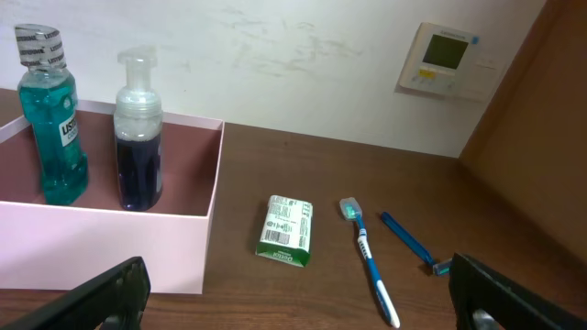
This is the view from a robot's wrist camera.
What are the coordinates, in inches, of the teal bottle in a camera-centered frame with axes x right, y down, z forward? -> (-8.6, -2.4, 10.4)
